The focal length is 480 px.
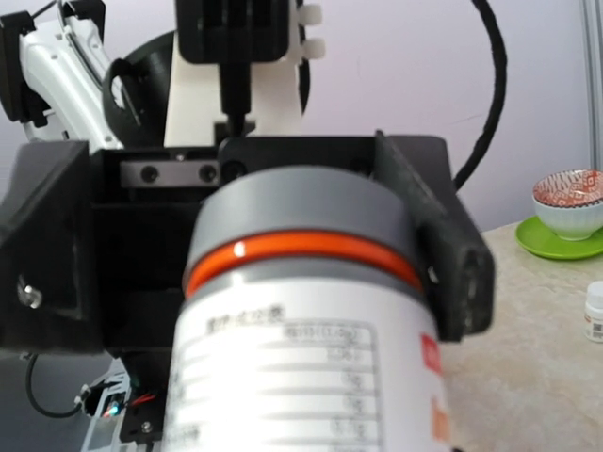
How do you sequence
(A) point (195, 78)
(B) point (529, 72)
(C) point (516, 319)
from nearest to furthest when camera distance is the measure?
(A) point (195, 78)
(C) point (516, 319)
(B) point (529, 72)

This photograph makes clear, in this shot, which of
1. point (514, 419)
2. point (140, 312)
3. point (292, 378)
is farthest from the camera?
point (514, 419)

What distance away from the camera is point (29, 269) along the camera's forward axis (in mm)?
93

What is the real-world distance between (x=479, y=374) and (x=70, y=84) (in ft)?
1.481

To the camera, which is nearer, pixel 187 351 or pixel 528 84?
pixel 187 351

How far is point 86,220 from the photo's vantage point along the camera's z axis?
5.07 inches

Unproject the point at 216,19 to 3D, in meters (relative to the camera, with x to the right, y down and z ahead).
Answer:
(-0.025, -0.063, 0.139)

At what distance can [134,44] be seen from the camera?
0.628 metres

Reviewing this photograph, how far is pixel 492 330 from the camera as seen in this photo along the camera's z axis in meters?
0.515

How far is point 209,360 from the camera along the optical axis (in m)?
0.069

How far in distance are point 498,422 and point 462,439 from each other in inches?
1.50

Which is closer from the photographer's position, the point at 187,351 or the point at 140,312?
the point at 187,351

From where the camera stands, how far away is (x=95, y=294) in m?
0.137

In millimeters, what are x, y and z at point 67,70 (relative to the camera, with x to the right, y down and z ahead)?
(-167, -114, 321)

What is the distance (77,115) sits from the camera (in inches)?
12.31

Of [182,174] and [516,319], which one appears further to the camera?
[516,319]

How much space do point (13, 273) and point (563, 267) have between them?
65.3cm

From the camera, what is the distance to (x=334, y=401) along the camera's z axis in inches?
2.47

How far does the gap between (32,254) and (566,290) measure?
1.970 feet

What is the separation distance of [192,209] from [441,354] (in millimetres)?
428

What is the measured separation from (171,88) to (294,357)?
6.88 inches

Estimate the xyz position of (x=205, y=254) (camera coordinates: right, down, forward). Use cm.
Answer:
(-1.6, 0.5, 8.5)

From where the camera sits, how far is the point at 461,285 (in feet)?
0.270
